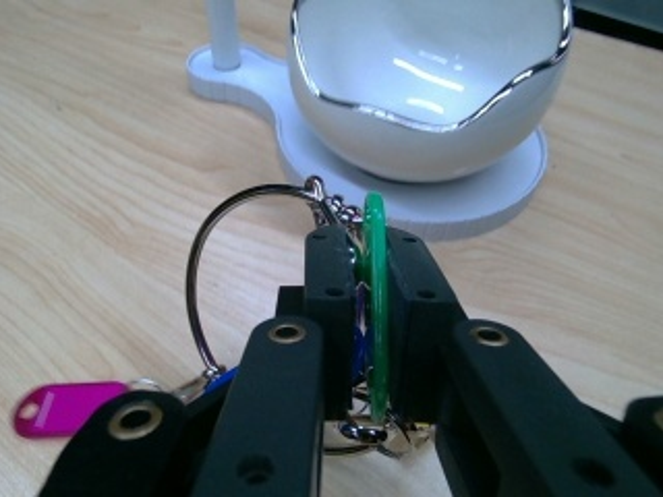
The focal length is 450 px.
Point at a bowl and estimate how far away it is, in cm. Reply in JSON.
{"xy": [425, 77], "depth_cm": 27.6}
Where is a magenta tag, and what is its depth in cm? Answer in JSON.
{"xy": [59, 406], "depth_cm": 17.9}
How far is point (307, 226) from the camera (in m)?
0.248
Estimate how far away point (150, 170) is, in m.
0.273
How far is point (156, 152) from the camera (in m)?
0.284
